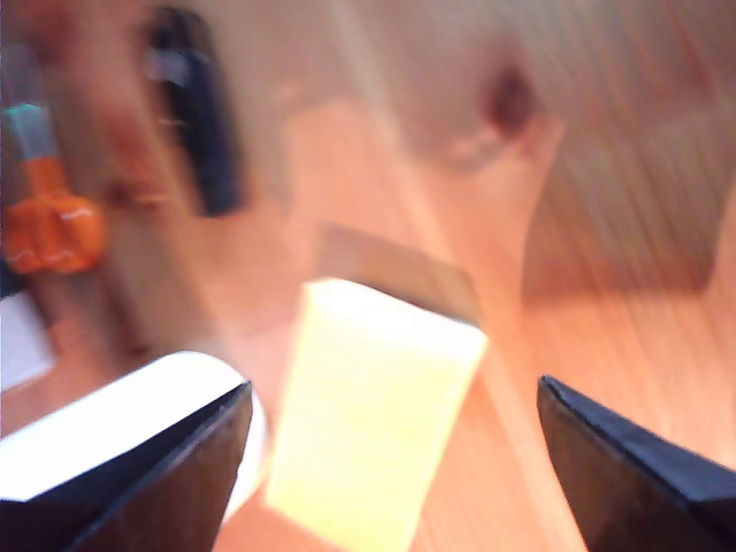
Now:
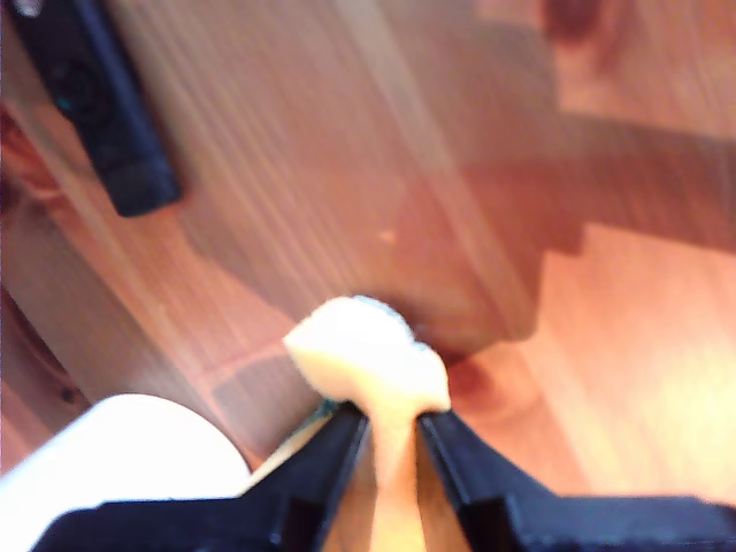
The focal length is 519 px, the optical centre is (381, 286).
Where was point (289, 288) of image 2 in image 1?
[310, 278]
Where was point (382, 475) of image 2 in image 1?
moved
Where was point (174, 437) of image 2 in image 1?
[215, 384]
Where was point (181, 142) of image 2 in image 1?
[253, 171]
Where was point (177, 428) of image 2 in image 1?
[219, 378]
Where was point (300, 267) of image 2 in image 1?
[320, 263]
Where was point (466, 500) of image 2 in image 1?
on the gripper
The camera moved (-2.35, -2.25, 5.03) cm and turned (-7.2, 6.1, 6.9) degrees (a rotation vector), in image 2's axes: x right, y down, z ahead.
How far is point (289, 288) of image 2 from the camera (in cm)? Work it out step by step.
Same point in image 1: (310, 278)
Lens distortion: small
Corrected for the turn = (310, 278) rotated by (7.2, -6.1, -6.9) degrees = (247, 224)
Disparity in y = 224 − 288 = -64 px
Pixels from centre = 224 − 286 = -62 px
Depth = (focal length × move down − pixels from centre × move ahead) / disparity = (519 × (-2.25) − (-62) × 5.03) / (-64) = (-1167.75 − (-311.86)) / (-64) = -855.89 / (-64) = 13.4 cm
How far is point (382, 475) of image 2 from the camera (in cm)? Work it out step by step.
Same point in image 1: it moved, so can't triangulate
Estimated depth ≈ 11.2 cm
